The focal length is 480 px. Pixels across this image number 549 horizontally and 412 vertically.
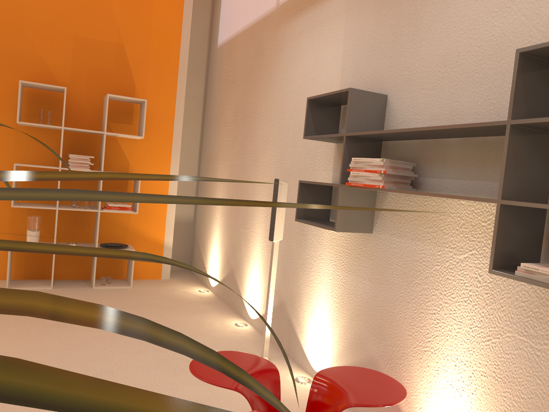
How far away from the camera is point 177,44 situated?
214 inches

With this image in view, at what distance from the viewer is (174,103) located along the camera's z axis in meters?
5.48

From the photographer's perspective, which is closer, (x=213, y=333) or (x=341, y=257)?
(x=341, y=257)

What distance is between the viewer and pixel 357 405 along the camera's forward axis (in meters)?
1.91

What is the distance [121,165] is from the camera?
5.30 metres

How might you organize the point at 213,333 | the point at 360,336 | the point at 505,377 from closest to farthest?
the point at 505,377 < the point at 360,336 < the point at 213,333

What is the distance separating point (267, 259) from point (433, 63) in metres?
2.18

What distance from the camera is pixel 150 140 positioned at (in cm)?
541

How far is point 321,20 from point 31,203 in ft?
11.4

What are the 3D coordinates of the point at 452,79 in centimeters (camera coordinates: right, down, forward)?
(84, -60, 225)

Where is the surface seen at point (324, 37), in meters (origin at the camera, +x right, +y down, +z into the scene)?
(0.35, -1.19, 3.36)

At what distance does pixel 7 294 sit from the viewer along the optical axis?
265mm

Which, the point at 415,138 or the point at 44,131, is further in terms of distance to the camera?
the point at 44,131

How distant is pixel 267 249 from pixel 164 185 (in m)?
2.04

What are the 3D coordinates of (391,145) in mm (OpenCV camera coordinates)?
(647, -333, 2624)

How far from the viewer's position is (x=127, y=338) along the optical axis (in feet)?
11.9

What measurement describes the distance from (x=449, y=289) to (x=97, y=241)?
377 centimetres

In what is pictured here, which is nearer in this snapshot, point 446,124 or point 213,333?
point 446,124

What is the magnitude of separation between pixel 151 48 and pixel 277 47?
1905 mm

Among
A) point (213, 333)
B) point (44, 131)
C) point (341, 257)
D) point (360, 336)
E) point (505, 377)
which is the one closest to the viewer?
point (505, 377)

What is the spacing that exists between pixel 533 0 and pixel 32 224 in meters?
4.55

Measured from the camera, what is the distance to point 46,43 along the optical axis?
488 cm

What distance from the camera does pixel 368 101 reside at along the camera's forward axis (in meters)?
2.63
